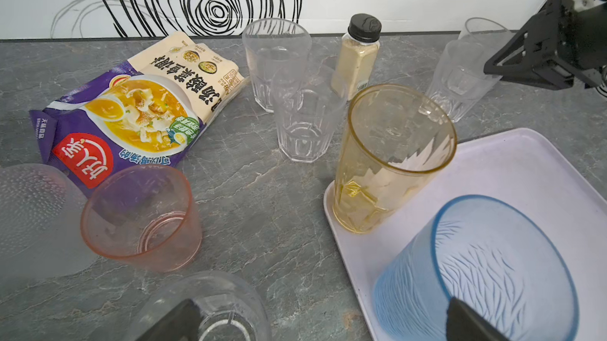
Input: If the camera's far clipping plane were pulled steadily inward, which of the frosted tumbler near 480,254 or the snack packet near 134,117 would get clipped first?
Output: the snack packet
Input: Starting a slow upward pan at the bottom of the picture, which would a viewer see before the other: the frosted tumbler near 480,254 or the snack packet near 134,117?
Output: the frosted tumbler
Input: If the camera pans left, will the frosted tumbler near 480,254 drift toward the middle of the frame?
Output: no
